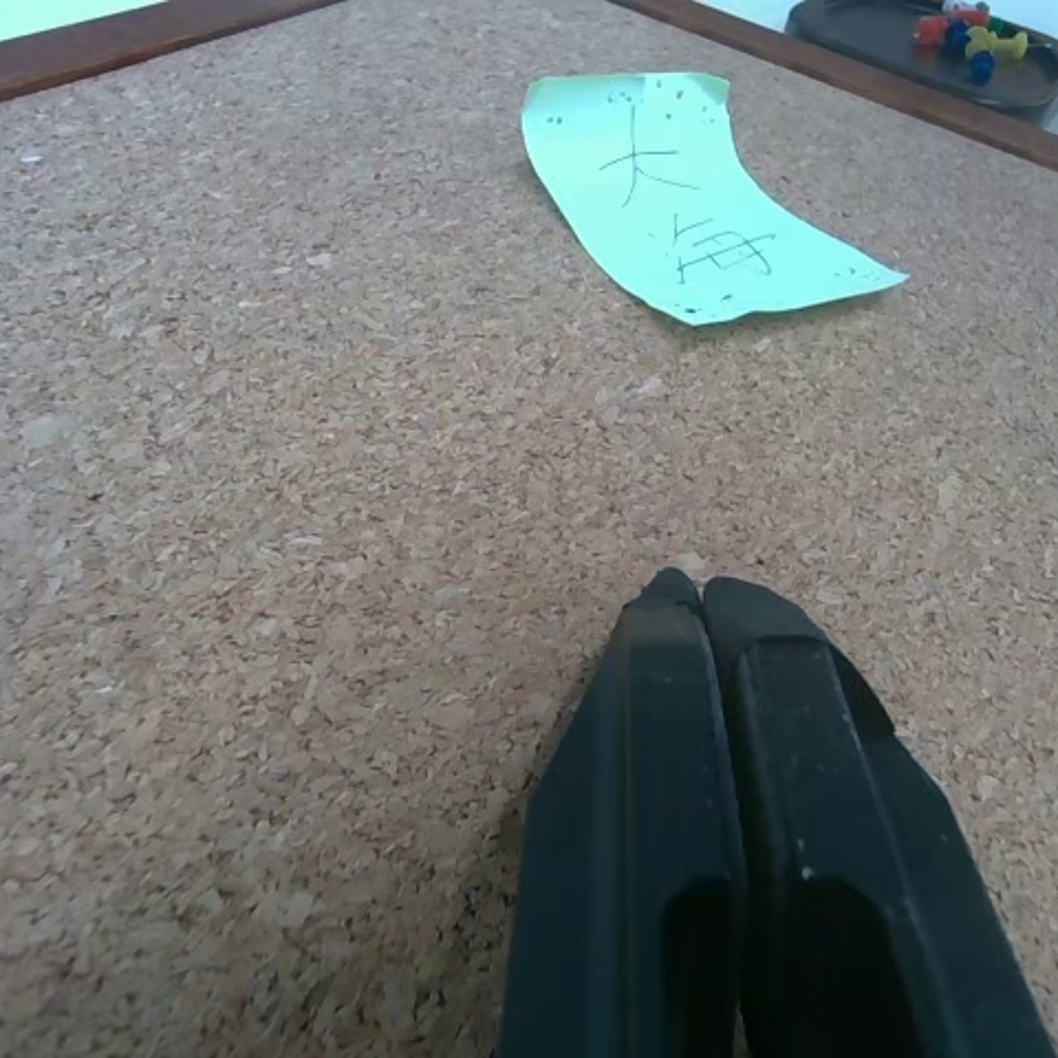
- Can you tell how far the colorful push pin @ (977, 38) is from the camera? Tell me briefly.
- Estimated at 28.5 cm.
